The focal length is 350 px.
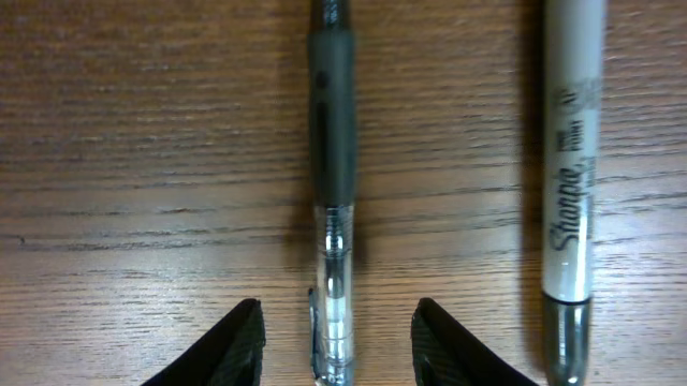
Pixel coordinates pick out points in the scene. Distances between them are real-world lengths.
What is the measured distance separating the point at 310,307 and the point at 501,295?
6.2 cm

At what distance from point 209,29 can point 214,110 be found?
0.019m

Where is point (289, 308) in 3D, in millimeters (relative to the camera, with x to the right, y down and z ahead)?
(-18, 37, 114)

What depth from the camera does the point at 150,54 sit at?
84 mm

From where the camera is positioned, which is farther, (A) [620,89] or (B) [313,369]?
(B) [313,369]

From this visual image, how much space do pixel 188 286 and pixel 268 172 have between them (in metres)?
0.048

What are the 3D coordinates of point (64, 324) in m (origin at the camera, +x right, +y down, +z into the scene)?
(-0.094, 0.044, 0.116)

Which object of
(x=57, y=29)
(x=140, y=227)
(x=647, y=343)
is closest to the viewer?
(x=57, y=29)

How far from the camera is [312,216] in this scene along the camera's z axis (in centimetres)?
10.1

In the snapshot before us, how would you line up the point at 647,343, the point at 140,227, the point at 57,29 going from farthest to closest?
the point at 647,343, the point at 140,227, the point at 57,29

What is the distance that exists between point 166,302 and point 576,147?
12.6cm

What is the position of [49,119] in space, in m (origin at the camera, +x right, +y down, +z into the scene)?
(-0.076, -0.019, 0.089)

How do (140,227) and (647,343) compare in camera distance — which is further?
(647,343)

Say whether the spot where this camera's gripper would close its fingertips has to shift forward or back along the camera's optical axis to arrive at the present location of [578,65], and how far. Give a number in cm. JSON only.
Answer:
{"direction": "back", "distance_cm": 1.9}

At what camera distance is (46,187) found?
0.317 ft

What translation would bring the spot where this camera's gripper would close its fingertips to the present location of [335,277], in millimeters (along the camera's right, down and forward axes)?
(-2, -10, 5)

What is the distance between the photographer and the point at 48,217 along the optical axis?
100 mm

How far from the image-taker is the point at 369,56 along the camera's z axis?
84 millimetres

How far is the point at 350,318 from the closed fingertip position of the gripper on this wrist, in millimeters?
14

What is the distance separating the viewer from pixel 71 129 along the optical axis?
0.091 meters

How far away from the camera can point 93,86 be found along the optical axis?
8.7 cm

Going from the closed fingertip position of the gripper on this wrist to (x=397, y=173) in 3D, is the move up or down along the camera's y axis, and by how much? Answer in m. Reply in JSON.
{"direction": "up", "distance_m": 0.039}

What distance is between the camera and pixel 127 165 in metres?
0.095

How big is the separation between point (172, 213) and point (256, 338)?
43 mm

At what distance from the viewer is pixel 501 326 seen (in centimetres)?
11.8

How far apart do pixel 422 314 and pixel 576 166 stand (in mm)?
52
